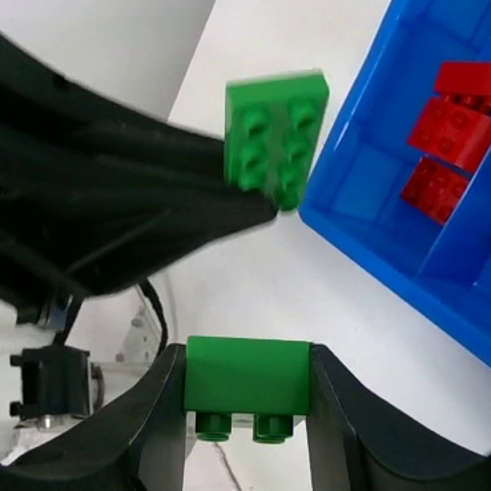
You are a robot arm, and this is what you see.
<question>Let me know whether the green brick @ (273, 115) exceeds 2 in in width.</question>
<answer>No.</answer>
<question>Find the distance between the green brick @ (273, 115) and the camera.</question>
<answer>163 mm.</answer>
